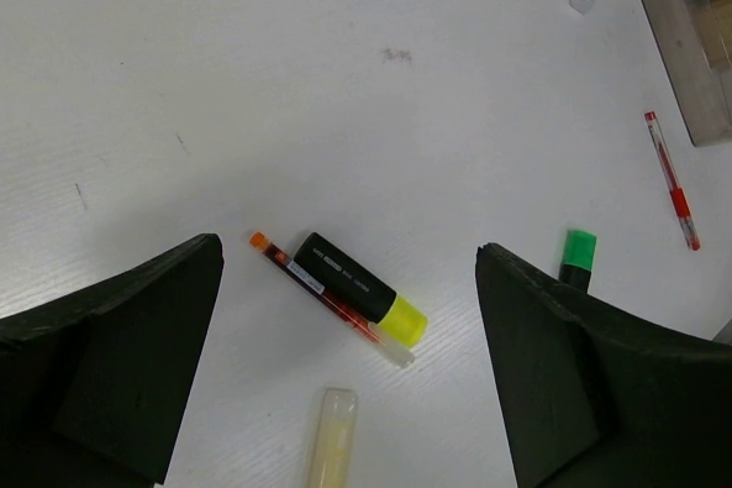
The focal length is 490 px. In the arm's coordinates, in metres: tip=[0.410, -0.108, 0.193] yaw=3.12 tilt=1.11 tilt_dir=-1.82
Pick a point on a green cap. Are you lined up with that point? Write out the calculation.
Green cap: at (580, 244)
Spot straight below the gripper: (242, 266)
Offset right in the image ≈ 0.285 m
Offset up in the image ≈ 0.025 m
Image right, in the arm's axes = (cos(yaw), sin(yaw)) = (cos(3.12), sin(3.12)) = (-1.000, 0.022)
Image up, in the arm's axes = (-sin(yaw), cos(yaw)) = (-0.022, -1.000)
Move = offset right × image right + offset up × image up = 0.285 × (-1.000, 0.022) + 0.025 × (-0.022, -1.000) = (-0.286, -0.019) m
Goal = tip + move = (0.410, -0.108) + (-0.286, -0.019) = (0.124, -0.127) m
Length of the move = √((-0.286)² + (-0.019)²) = 0.287 m
Lined up (within 0.02 m)? 0.287 ≥ 0.02, so no
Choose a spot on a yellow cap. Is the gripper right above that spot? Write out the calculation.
Yellow cap: at (405, 321)
Spot straight below the gripper: (242, 266)
Offset right in the image ≈ 0.111 m
Offset up in the image ≈ -0.036 m
Image right, in the arm's axes = (cos(yaw), sin(yaw)) = (cos(3.12), sin(3.12)) = (-1.000, 0.022)
Image up, in the arm's axes = (-sin(yaw), cos(yaw)) = (-0.022, -1.000)
Move = offset right × image right + offset up × image up = 0.111 × (-1.000, 0.022) + (-0.036) × (-0.022, -1.000) = (-0.110, 0.038) m
Goal = tip + move = (0.410, -0.108) + (-0.110, 0.038) = (0.300, -0.070) m
Length of the move = √((-0.110)² + 0.038²) = 0.116 m
Lined up (within 0.02 m)? 0.116 ≥ 0.02, so no
